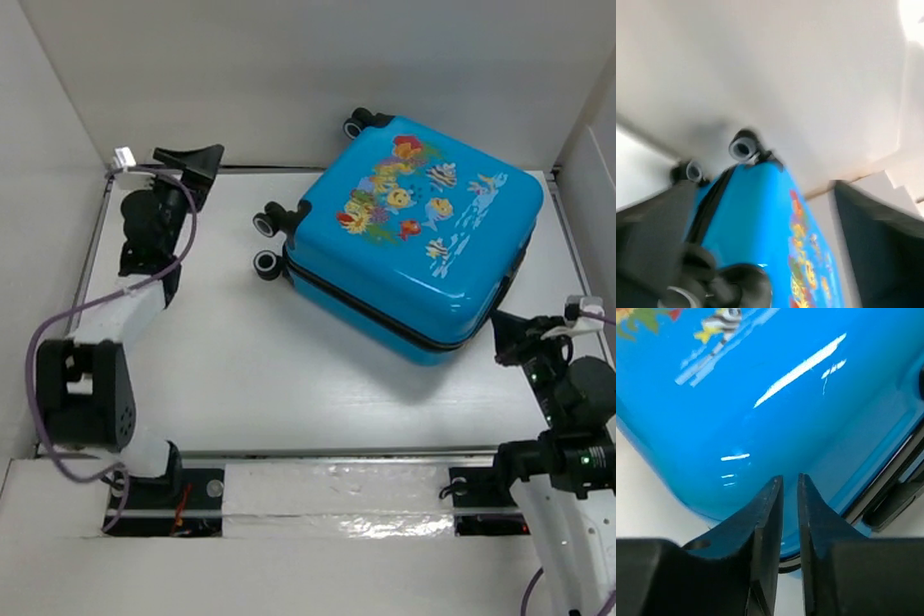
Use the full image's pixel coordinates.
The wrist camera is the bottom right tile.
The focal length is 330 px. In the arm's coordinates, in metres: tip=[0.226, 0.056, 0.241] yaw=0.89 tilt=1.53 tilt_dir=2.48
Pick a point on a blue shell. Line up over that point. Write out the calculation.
Blue shell: pixel (784, 348)
Where the gripper would land: (874, 591)
Gap right in the image ≈ -0.004 m
Gap up in the image ≈ 0.092 m
Image right, in the arm's axes = (cos(yaw), sin(yaw)) = (cos(0.89), sin(0.89)) = (0.629, 0.777)
Image up, in the arm's axes = (-sin(yaw), cos(yaw)) = (-0.777, 0.629)
Move = gap right × image right + gap up × image up = -0.004 × (0.629, 0.777) + 0.092 × (-0.777, 0.629) = (-0.074, 0.055) m
Target = tip + move = (0.226, 0.056) + (-0.074, 0.055) = (0.152, 0.111) m
Distance to move = √((-0.074)² + 0.055²) = 0.092 m
Lined up to begin with (within 0.02 m)? 0.092 ≥ 0.02, so no
